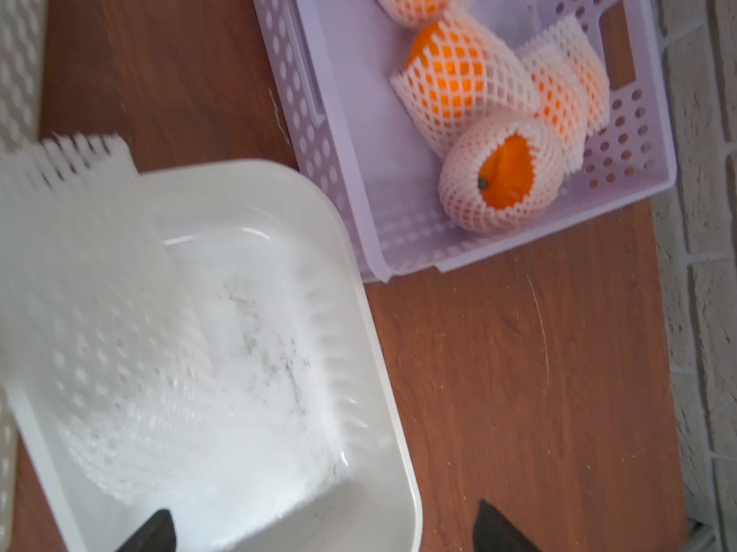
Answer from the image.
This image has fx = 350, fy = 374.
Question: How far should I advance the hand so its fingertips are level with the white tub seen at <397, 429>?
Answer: 9.5 centimeters

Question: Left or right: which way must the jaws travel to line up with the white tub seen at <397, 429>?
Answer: right

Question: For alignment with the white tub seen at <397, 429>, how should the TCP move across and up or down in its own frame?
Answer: right: 4.2 centimeters / down: 6.0 centimeters

